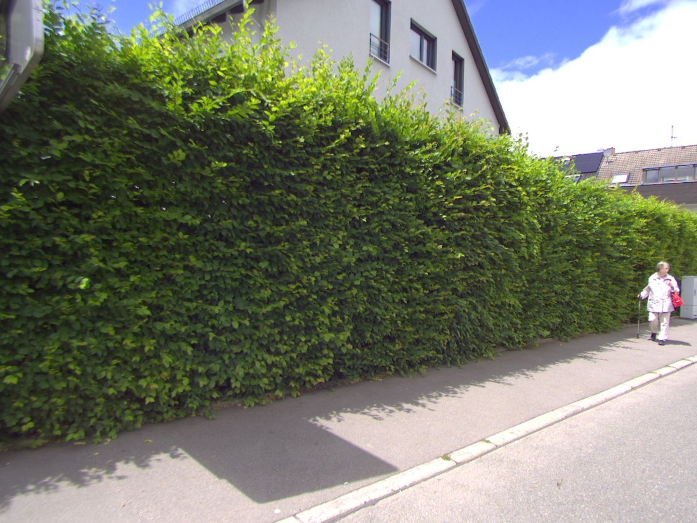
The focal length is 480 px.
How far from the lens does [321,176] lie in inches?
190

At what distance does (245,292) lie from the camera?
15.1ft

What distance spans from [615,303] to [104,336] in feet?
35.9

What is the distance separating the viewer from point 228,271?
14.6 ft

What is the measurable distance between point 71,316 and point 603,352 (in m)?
7.77

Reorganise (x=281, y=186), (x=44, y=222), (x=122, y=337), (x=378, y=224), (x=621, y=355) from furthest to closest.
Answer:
1. (x=621, y=355)
2. (x=378, y=224)
3. (x=281, y=186)
4. (x=122, y=337)
5. (x=44, y=222)

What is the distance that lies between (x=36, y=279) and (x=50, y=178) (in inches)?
28.3

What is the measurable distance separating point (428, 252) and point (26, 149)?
14.0 ft

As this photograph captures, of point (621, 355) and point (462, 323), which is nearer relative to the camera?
point (462, 323)

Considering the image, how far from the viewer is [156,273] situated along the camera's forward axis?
4.06 metres

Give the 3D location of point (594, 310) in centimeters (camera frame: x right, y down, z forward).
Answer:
(509, 98, 987)

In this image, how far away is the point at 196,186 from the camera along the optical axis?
13.7 feet

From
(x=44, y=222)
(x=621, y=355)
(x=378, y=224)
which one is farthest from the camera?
(x=621, y=355)

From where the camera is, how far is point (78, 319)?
144 inches

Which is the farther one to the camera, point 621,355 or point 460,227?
point 621,355

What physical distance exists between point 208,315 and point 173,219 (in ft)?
2.84

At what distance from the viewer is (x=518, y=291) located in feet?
25.3

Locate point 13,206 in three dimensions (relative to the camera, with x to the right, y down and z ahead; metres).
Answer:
(-2.30, -0.36, 3.28)

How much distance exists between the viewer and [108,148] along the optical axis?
3716 millimetres

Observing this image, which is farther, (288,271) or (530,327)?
(530,327)

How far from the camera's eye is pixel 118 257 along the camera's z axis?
3819mm

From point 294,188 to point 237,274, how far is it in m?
0.98

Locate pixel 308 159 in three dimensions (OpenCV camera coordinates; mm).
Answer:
(-398, -970, 4757)
